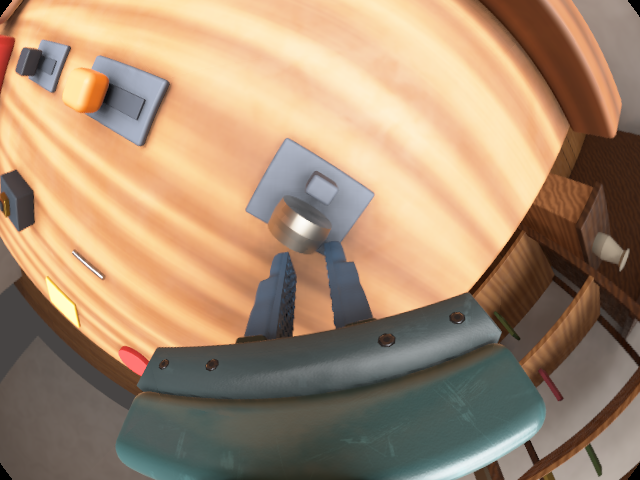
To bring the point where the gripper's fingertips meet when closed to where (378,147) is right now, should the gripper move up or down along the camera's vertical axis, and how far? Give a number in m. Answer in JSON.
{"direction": "up", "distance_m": 0.073}

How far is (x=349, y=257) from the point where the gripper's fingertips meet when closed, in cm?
3.5

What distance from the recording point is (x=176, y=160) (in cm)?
13.9

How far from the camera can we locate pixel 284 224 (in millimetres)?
118

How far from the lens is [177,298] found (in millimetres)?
186

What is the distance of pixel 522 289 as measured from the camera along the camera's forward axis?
109.5cm

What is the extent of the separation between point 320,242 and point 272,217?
0.029 metres

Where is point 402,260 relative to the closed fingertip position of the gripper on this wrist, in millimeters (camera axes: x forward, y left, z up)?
(23, -71, -3)

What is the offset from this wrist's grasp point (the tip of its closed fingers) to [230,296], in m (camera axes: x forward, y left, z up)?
(0.033, 0.069, -0.035)

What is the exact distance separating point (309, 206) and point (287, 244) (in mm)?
32

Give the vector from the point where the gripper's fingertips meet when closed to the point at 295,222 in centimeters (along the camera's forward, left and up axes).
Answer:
(-3.6, 0.6, 2.2)

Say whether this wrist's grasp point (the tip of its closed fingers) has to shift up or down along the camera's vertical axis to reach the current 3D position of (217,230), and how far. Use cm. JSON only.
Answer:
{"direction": "up", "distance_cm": 2.0}

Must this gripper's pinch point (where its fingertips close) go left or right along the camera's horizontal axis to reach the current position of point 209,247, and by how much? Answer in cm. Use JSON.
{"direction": "left", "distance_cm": 7.8}

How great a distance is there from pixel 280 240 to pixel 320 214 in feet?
0.105

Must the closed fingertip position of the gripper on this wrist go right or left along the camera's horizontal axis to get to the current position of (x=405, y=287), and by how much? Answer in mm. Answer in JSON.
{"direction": "right", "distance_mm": 78}

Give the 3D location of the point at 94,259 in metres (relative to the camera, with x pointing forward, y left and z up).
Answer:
(0.169, 0.241, -0.021)

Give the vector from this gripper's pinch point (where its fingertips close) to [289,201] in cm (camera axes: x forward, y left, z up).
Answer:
(-2.6, 1.0, 3.4)

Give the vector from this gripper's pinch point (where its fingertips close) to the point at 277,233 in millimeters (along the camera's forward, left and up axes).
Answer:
(-31, 16, 17)

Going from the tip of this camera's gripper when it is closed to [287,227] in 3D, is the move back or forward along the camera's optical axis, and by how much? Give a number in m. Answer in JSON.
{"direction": "back", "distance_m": 0.034}

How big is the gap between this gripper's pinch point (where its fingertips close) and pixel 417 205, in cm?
8.5
